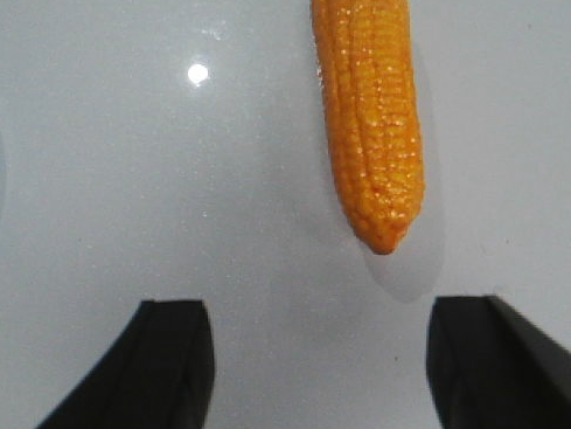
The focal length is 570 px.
[INFO] lens-to-pixel (353, 101) distance: 23cm
[INFO] dist pixel (353, 101) to pixel (508, 18): 11cm
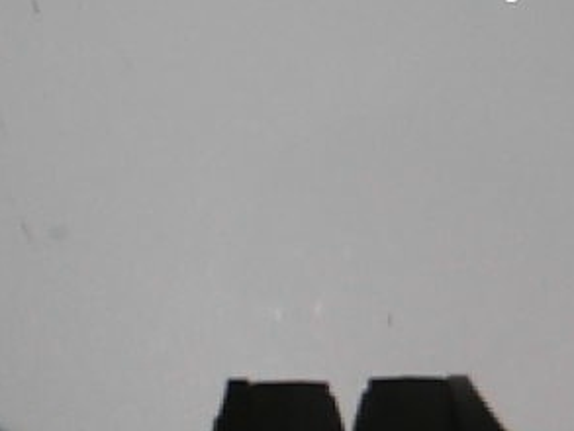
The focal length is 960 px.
[INFO] lens-to-pixel (551, 232) distance: 47cm
[INFO] dist pixel (359, 73) to pixel (341, 171): 8cm
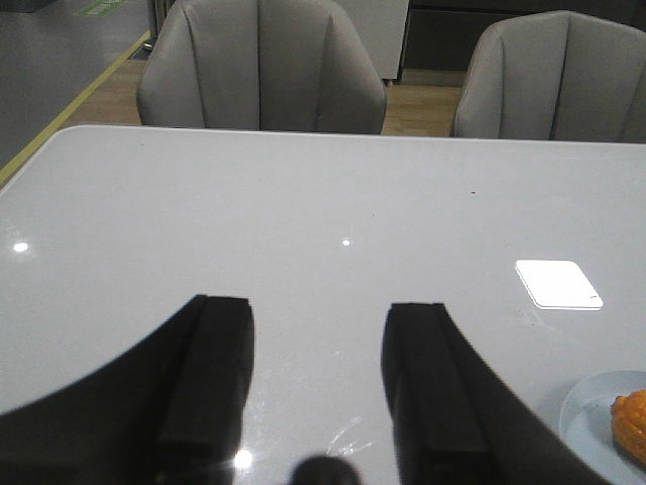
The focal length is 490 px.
[INFO] lens-to-pixel (213, 165) distance: 73cm
[INFO] dist pixel (43, 194) to pixel (365, 447): 51cm
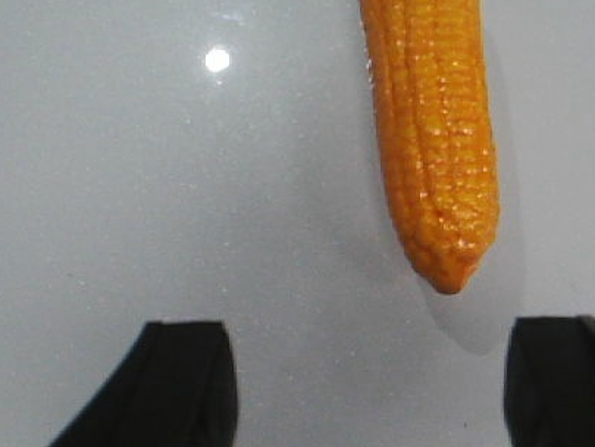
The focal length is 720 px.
[INFO] lens-to-pixel (462, 372) distance: 25cm
[INFO] dist pixel (66, 253) to pixel (37, 128): 6cm
